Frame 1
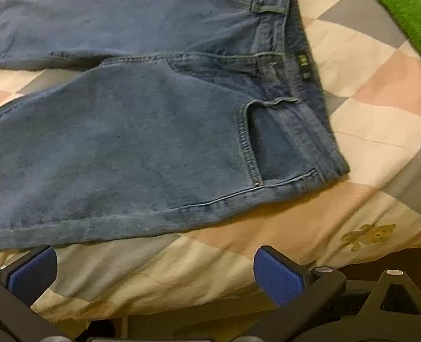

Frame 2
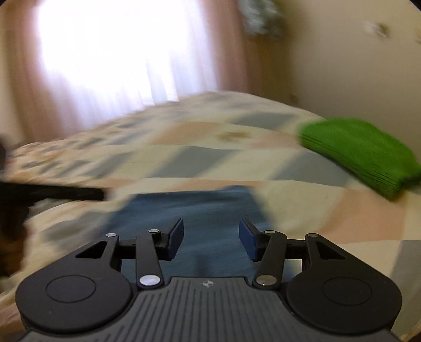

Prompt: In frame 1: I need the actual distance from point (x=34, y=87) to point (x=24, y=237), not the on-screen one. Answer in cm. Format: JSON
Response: {"result_cm": 23}

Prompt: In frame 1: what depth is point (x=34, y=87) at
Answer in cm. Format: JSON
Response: {"result_cm": 43}

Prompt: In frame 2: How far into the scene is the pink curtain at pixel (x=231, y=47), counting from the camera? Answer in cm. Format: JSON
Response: {"result_cm": 156}

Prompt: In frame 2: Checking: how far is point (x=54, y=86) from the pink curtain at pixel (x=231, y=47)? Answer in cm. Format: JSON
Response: {"result_cm": 182}

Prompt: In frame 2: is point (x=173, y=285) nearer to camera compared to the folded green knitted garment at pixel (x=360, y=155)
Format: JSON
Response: {"result": true}

